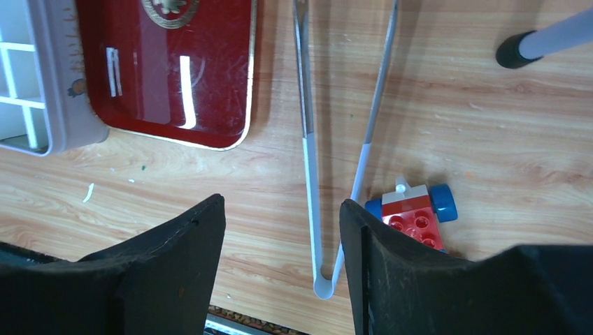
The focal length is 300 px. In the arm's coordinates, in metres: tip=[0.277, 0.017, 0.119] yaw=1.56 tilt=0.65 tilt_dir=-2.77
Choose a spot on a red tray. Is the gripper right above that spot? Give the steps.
Red tray: pixel (167, 48)
Going straight down, the gripper lands at: (323, 153)
Offset right in the image ≈ -0.137 m
Offset up in the image ≈ 0.087 m
Image right, in the arm's axes = (cos(yaw), sin(yaw)) = (cos(1.56), sin(1.56)) = (0.011, 1.000)
Image up, in the arm's axes = (-sin(yaw), cos(yaw)) = (-1.000, 0.011)
Move = offset right × image right + offset up × image up = -0.137 × (0.011, 1.000) + 0.087 × (-1.000, 0.011) = (-0.089, -0.136) m
Goal = tip + move = (0.277, 0.017) + (-0.089, -0.136) = (0.188, -0.119) m
Distance to move = √((-0.089)² + (-0.136)²) = 0.163 m
Lined up (within 0.02 m)? 0.163 ≥ 0.02, so no
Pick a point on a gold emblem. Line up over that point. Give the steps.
Gold emblem: pixel (169, 13)
Going straight down, the gripper lands at: (323, 153)
Offset right in the image ≈ -0.130 m
Offset up in the image ≈ 0.114 m
Image right, in the arm's axes = (cos(yaw), sin(yaw)) = (cos(1.56), sin(1.56)) = (0.011, 1.000)
Image up, in the arm's axes = (-sin(yaw), cos(yaw)) = (-1.000, 0.011)
Move = offset right × image right + offset up × image up = -0.130 × (0.011, 1.000) + 0.114 × (-1.000, 0.011) = (-0.115, -0.129) m
Goal = tip + move = (0.277, 0.017) + (-0.115, -0.129) = (0.162, -0.112) m
Distance to move = √((-0.115)² + (-0.129)²) = 0.173 m
Lined up before the move (within 0.02 m)? 0.173 ≥ 0.02, so no
